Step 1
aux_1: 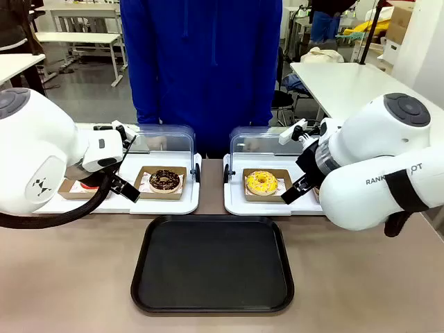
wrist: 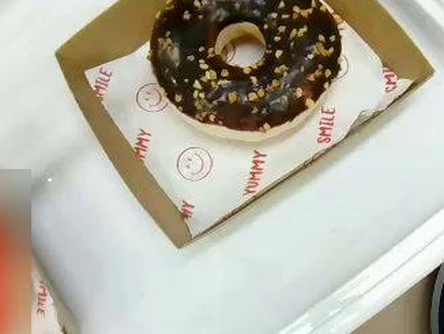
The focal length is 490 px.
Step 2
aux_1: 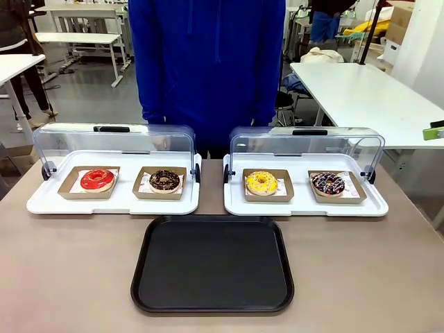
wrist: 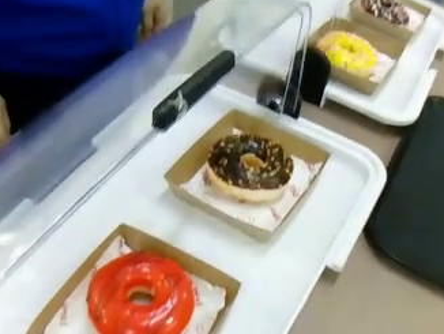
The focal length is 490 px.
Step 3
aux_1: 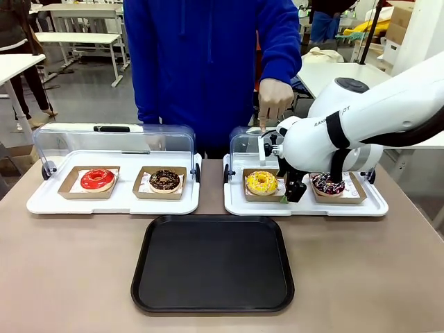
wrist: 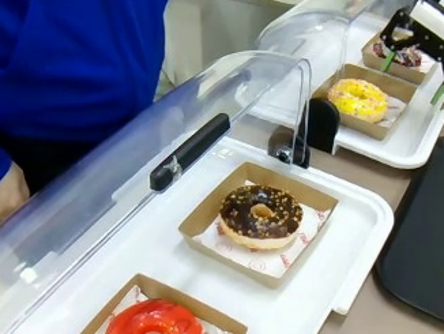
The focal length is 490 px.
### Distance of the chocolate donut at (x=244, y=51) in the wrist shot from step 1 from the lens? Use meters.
0.255

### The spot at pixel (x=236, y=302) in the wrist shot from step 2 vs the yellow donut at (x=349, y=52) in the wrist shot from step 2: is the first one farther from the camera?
No.

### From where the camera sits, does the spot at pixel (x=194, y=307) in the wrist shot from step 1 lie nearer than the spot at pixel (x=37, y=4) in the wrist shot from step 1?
Yes.

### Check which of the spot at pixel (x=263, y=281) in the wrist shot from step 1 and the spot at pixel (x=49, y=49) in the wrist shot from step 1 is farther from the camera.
spot at pixel (x=49, y=49) in the wrist shot from step 1

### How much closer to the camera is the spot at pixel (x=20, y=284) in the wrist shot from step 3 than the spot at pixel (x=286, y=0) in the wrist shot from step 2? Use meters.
0.179

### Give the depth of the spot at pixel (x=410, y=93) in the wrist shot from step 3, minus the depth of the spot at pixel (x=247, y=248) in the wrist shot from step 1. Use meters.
0.548

